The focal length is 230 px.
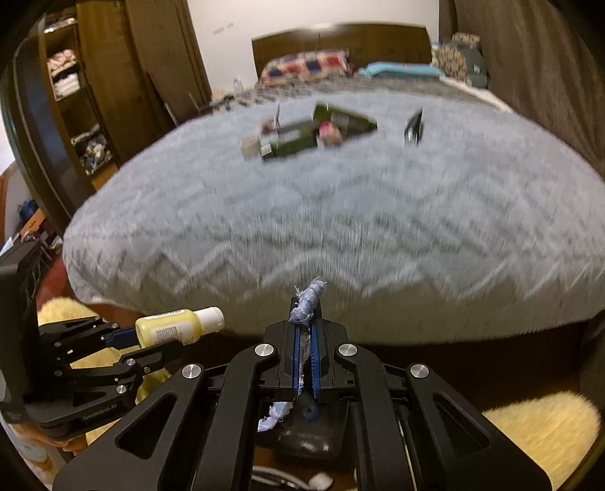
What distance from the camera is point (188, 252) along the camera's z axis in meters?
0.250

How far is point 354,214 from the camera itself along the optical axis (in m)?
0.209

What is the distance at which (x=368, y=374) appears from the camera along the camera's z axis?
2.61 inches

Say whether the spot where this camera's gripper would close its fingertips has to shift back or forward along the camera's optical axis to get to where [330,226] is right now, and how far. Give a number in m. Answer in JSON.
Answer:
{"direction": "forward", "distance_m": 0.082}

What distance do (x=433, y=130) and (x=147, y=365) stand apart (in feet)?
1.579

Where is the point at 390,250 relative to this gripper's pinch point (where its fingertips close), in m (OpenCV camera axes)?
(0.077, -0.035, 0.066)

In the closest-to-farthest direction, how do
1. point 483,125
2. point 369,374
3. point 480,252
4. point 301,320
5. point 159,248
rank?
point 369,374 → point 301,320 → point 480,252 → point 159,248 → point 483,125

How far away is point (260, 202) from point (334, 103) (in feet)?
1.598

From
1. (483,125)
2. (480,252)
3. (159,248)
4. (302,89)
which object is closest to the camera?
(480,252)

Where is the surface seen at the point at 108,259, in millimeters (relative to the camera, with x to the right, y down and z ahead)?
(-331, 19, 297)

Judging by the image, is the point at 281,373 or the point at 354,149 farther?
the point at 354,149

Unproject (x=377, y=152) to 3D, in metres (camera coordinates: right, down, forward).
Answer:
(0.096, -0.123, 0.269)

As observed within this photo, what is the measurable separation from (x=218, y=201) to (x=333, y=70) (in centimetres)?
151.1

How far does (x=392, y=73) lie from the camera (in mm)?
1128

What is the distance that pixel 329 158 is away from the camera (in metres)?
0.278

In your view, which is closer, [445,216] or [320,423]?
[445,216]

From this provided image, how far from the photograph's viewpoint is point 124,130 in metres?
1.055

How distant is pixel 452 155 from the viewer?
24.1cm

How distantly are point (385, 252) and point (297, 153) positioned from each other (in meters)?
0.198

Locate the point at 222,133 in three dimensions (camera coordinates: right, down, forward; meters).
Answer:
(-0.204, -0.295, 0.519)

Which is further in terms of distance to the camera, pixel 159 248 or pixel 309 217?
pixel 159 248

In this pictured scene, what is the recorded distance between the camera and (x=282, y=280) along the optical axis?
226 mm

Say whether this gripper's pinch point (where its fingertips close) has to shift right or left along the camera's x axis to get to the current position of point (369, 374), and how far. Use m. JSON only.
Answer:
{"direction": "right", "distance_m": 0.021}

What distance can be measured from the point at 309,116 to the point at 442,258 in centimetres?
45.5

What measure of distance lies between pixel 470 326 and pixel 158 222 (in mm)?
417

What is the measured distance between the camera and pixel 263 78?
1.341 m

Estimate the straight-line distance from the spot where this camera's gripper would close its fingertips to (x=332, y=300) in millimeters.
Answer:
99
